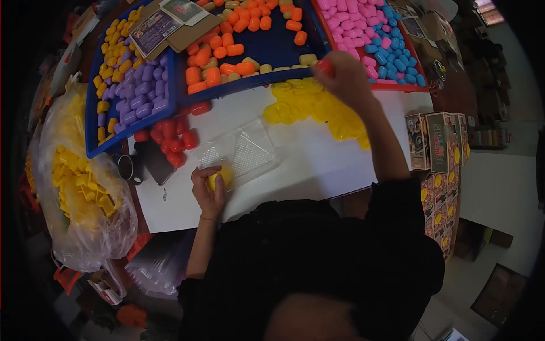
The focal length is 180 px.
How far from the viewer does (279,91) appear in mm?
390

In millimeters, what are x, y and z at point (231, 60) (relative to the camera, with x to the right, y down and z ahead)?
(-139, -284, 375)

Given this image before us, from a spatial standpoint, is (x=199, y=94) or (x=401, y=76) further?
(x=401, y=76)

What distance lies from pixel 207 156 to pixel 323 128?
0.30 m

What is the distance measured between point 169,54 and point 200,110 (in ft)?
0.58

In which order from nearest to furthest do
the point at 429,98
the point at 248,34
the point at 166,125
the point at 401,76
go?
1. the point at 166,125
2. the point at 248,34
3. the point at 401,76
4. the point at 429,98

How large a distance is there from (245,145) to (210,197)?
147mm

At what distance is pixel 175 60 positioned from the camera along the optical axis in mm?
282

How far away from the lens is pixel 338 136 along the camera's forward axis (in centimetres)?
43.5

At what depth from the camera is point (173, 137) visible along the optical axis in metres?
0.35

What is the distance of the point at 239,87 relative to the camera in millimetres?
372

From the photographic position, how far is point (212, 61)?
1.133ft

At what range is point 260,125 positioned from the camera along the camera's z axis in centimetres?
40.7

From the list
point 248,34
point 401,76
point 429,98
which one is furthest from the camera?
point 429,98

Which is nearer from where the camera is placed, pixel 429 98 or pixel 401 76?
pixel 401 76

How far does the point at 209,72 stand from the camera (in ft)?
1.06

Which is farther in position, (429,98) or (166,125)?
(429,98)

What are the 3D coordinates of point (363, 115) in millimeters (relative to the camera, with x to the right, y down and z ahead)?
(132, -91, 261)

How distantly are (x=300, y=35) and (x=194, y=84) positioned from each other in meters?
0.30

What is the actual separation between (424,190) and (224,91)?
2.264 ft

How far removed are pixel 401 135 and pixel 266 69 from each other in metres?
0.47

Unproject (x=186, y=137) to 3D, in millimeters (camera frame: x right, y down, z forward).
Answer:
(-229, -76, 358)

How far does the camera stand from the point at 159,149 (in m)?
0.36
